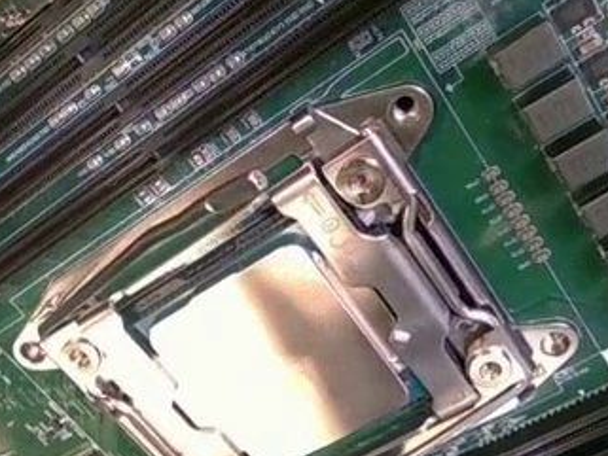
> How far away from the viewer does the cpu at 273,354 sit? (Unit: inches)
Looks like 5.7 inches.
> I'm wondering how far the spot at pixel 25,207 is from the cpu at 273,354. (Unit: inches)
That's roughly 2.2 inches.
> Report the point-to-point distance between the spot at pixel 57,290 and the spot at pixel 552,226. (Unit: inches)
Around 3.8 inches, point to point.
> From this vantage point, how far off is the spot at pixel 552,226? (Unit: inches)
Approximately 5.4 inches.
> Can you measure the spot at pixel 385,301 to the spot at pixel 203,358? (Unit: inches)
About 1.5 inches.
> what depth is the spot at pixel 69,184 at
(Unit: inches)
About 5.6 inches.
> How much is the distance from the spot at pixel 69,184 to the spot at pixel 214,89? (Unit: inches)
It comes to 1.3 inches.
